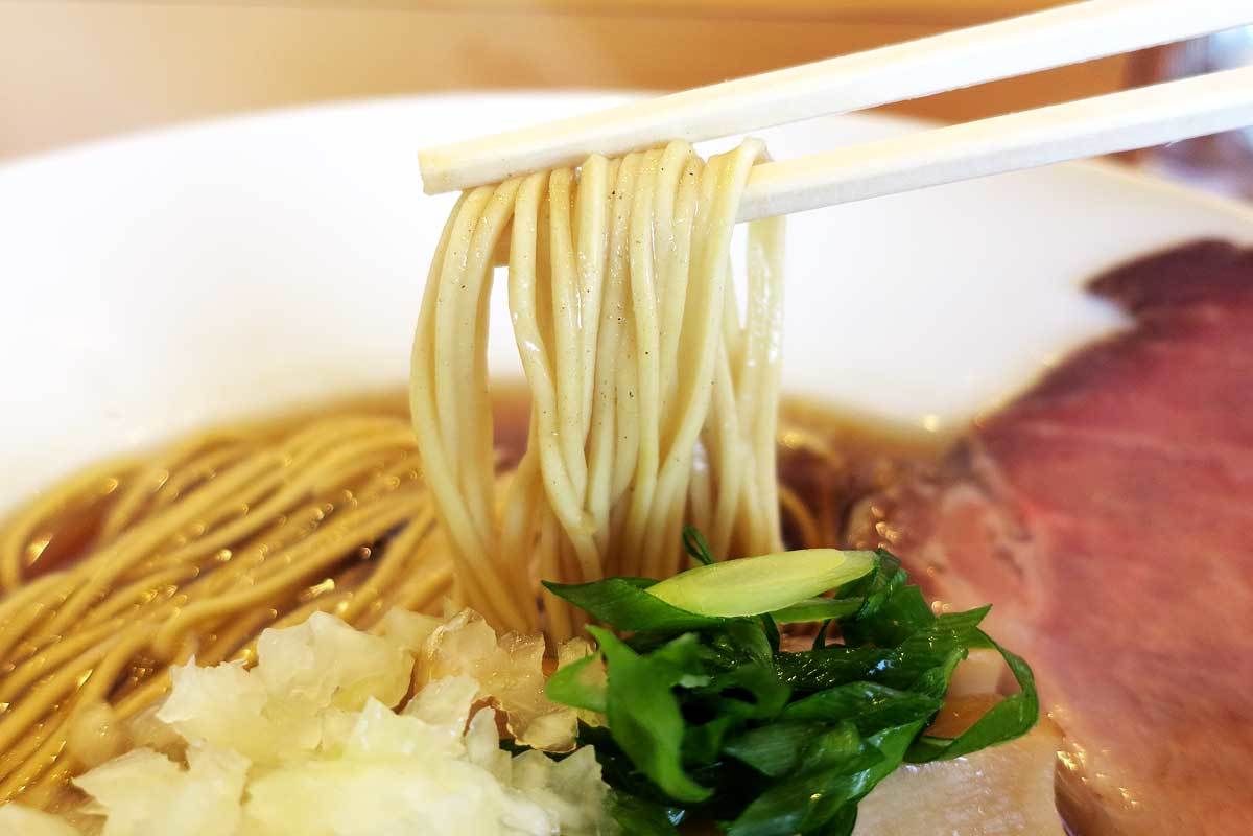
<question>how far the green onion at (x=762, y=582) from the noodle bundle lifted at (x=603, y=375)
(in centimeters)</question>
<answer>around 3.6 cm</answer>
<question>Range to the noodle bundle lifted at (x=603, y=375)? (in centimeters)</question>
<answer>around 16.7 cm</answer>
<question>i need the depth for the green onion at (x=762, y=582)
(in centimeters)</question>
<answer>around 15.7 cm</answer>
<question>What is the length of the green onion at (x=762, y=582) at its widest or tallest, whichever is longer? (in centimeters)</question>
<answer>around 2.9 cm</answer>
